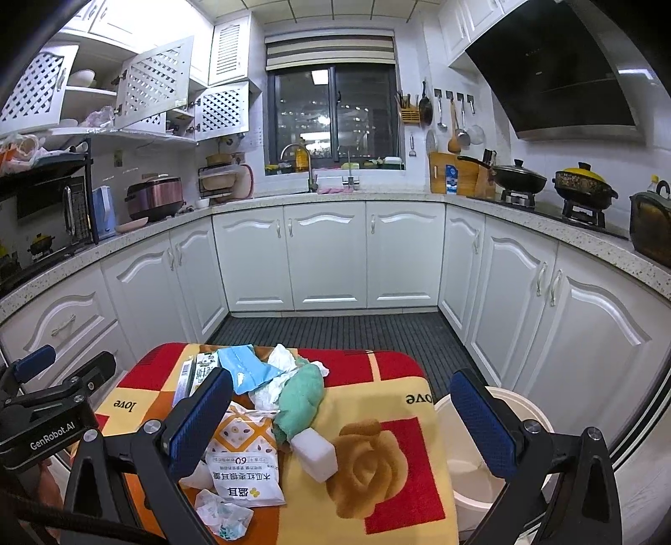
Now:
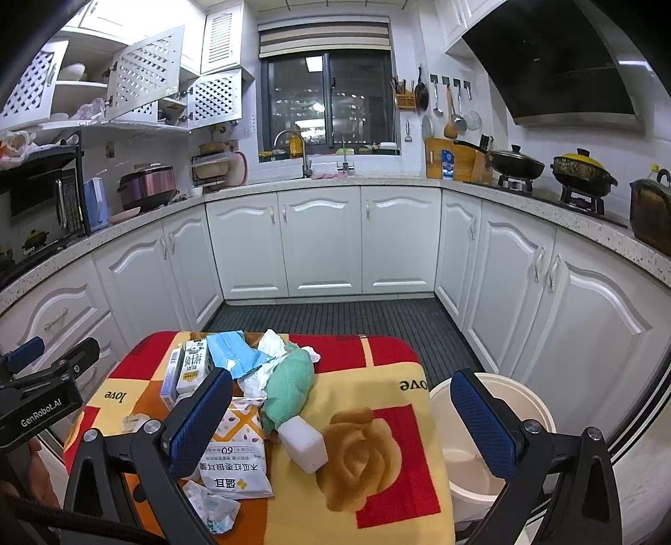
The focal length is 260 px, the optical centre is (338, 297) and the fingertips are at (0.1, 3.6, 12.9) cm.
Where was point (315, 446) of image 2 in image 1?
[327, 456]
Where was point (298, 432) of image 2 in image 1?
[311, 443]
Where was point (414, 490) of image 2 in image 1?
[420, 497]
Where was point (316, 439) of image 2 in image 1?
[328, 450]
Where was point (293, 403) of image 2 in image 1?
[305, 416]
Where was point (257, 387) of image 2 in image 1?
[268, 399]
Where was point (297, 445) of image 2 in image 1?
[310, 455]
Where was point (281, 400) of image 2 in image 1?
[293, 412]
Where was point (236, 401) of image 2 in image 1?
[250, 413]
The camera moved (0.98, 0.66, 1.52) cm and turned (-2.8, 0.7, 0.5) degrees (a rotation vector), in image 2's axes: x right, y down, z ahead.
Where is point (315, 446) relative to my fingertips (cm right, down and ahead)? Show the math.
Same point in image 1: (327, 456)
Lens distortion: too large to triangulate
Depth by eye: about 22.1 cm
Right of the camera: about -2.2 cm
Down from the camera: about 14.4 cm
Offset = (right, down, depth) - fingertips = (-2.2, 14.4, 22.1) - (0.1, 3.6, 12.9) = (-2.3, 10.8, 9.2) cm
Between the fingers? no
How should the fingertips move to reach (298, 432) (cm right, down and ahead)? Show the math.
Same point in image 1: (311, 443)
Lens distortion: too large to triangulate
Depth by eye: about 22.9 cm
Right of the camera: about -3.9 cm
Down from the camera: about 13.3 cm
Offset = (right, down, depth) - fingertips = (-3.9, 13.3, 22.9) - (0.1, 3.6, 12.9) = (-4.0, 9.7, 10.0) cm
Between the fingers? no
